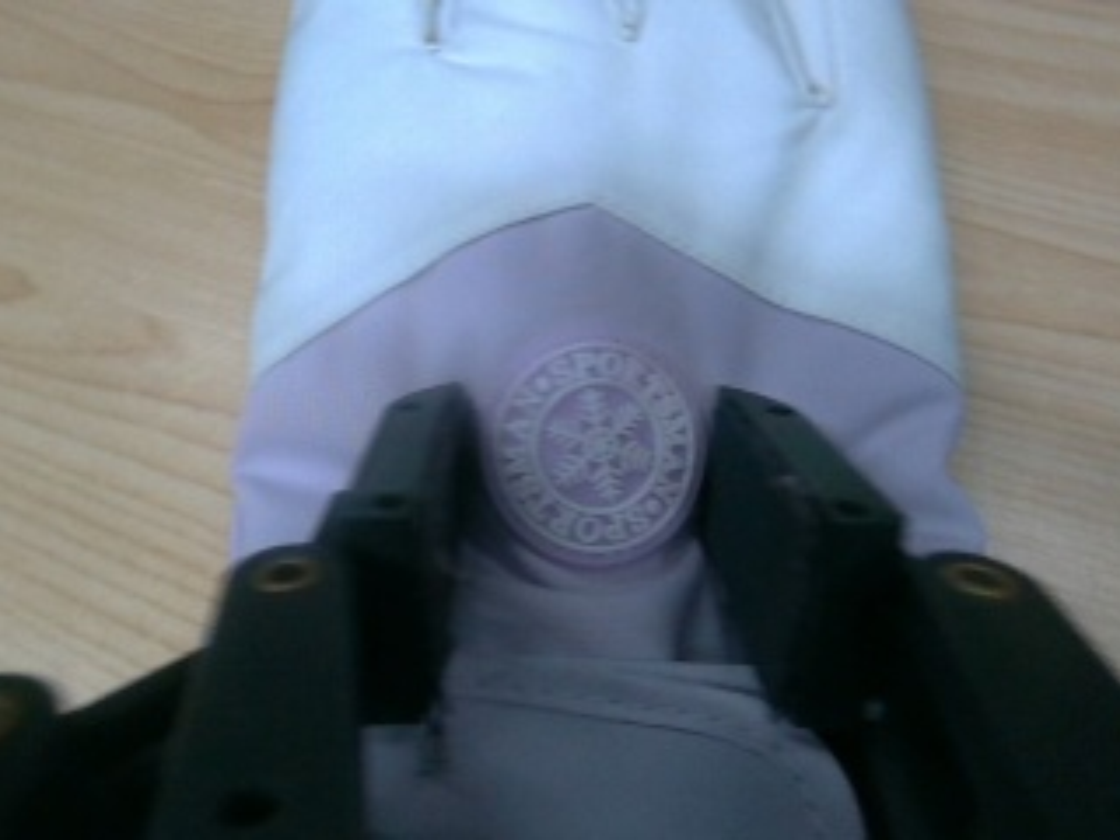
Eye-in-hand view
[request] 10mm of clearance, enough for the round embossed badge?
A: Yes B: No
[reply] B
